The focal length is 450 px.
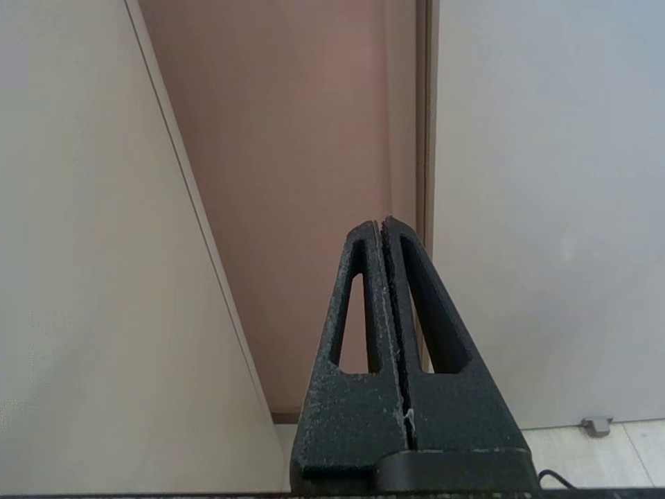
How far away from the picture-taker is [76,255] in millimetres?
308

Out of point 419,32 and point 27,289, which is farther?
point 419,32

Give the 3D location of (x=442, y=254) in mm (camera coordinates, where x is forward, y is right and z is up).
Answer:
(612, 150, -6)

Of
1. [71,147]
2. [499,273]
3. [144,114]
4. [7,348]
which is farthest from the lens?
[499,273]

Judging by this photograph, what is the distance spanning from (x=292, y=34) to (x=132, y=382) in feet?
1.339

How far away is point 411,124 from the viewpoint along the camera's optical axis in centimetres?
55.3

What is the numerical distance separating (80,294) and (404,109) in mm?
406

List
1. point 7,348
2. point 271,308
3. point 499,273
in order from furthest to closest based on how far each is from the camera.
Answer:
point 271,308, point 499,273, point 7,348

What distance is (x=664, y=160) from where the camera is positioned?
521 mm

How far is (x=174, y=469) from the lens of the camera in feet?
1.350

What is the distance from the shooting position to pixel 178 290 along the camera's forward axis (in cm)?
44.3

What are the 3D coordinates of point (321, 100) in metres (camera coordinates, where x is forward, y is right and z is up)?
(0.565, -0.013, 0.186)

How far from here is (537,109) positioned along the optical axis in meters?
0.497

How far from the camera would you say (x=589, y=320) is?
67.4 centimetres

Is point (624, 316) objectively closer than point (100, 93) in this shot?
No

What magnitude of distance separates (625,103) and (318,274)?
46.2cm

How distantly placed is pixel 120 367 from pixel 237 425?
0.835 feet

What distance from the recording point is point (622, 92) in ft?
1.579

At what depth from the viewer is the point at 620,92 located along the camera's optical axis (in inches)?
18.95

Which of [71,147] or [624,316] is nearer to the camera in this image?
[71,147]

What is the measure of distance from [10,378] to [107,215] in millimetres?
135

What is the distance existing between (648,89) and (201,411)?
1.930ft

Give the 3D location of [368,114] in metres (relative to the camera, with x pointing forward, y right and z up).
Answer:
(0.572, 0.046, 0.170)
